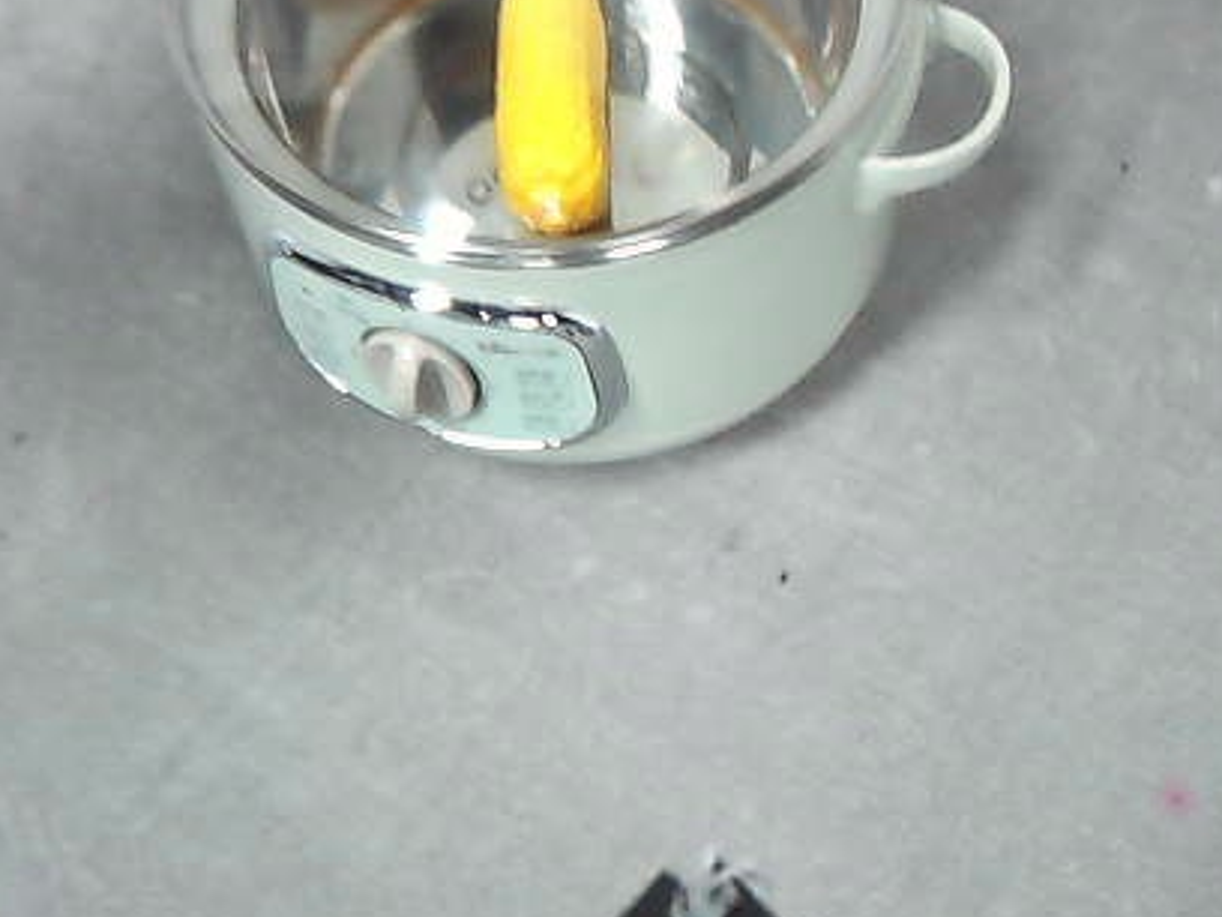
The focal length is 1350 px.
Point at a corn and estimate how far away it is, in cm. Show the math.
Position in the image: (555, 154)
Edges: (498, 98), (606, 98)
Size in pixels = 606 − 498 = 108 px
Actual size ≈ 3.8 cm
Distance = focal length × actual size ÷ size in pixels = 1350 × 3.8 ÷ 108 = 47.5 cm
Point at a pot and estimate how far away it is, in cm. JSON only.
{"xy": [330, 46], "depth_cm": 49.0}
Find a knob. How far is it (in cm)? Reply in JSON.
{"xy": [423, 379], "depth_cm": 42.7}
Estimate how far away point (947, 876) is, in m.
0.457
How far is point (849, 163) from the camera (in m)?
0.411
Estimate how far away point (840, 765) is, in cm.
47.1
